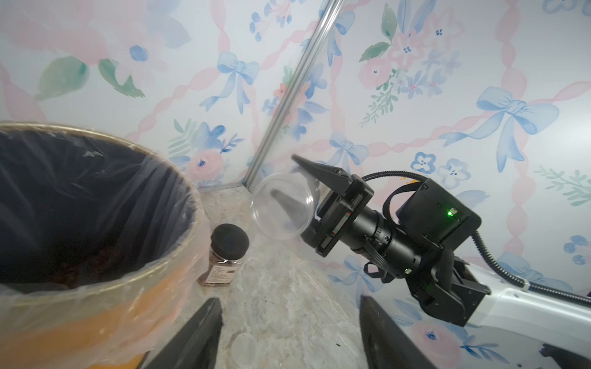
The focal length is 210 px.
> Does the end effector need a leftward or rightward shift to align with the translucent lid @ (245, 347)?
left
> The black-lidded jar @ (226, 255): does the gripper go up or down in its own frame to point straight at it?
It's down in the gripper's frame.
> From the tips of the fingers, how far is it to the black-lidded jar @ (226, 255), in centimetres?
About 36.7 centimetres.
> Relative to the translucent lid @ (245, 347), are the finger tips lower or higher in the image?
In the image, the finger tips appear higher than the translucent lid @ (245, 347).
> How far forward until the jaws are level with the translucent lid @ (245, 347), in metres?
About 0.174 metres, forward only.
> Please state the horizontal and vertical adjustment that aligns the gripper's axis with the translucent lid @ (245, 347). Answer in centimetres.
Go 9.4 centimetres to the left and 37.2 centimetres down.
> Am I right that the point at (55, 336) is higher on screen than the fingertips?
No.
